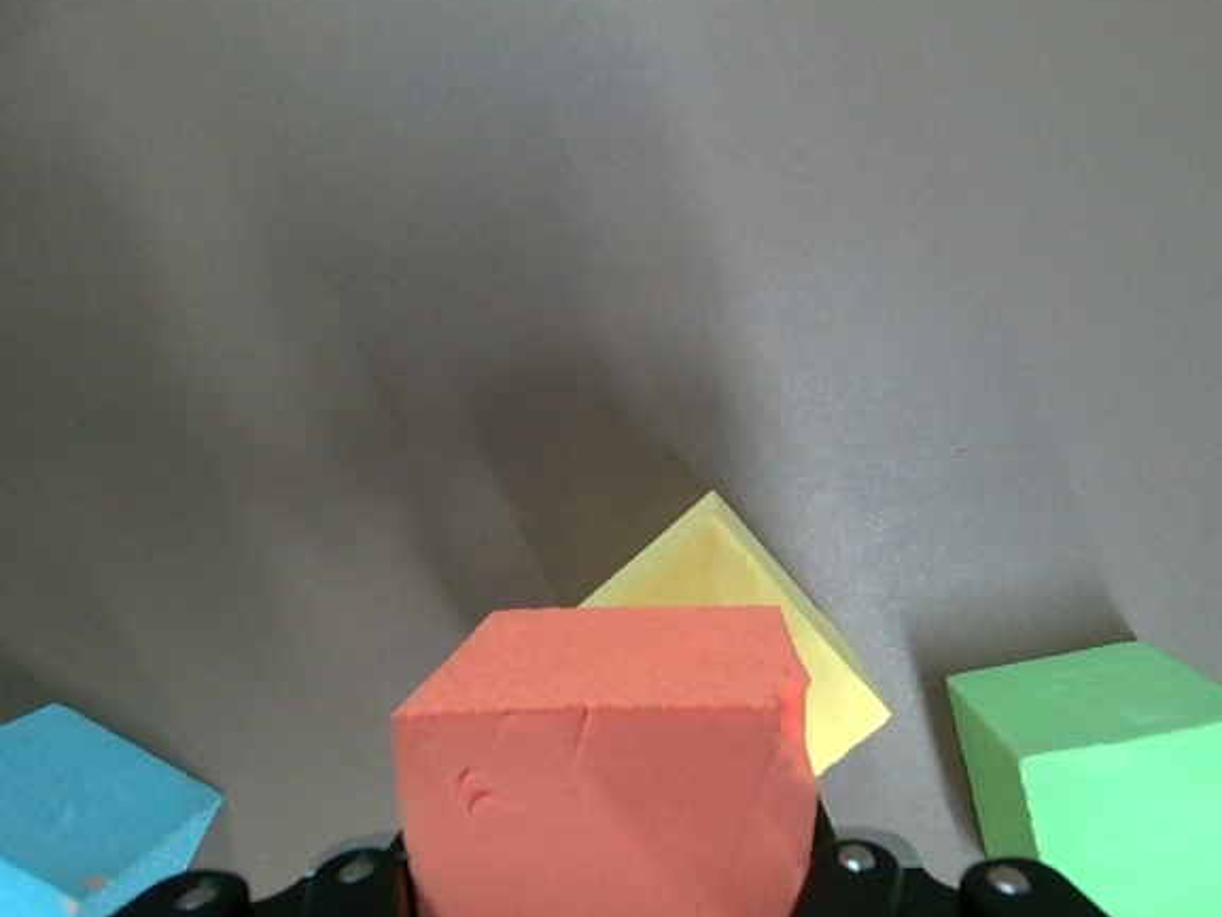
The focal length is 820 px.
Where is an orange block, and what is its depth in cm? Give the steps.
Pixel: (605, 784)
Edge pixels: (399, 797), (815, 797)
Span in the image = 815 - 399 = 416 px
Real span ~ 5.6 cm
Distance from the camera = focal length * real span / span in the image = 820 * 5.6 / 416 = 11.0 cm
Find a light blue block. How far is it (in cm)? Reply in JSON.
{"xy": [100, 822], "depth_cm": 22.2}
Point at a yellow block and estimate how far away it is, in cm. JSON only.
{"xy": [705, 561], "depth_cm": 19.9}
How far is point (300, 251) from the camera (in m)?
0.239
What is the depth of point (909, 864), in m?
0.116
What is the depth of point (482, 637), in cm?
14.6
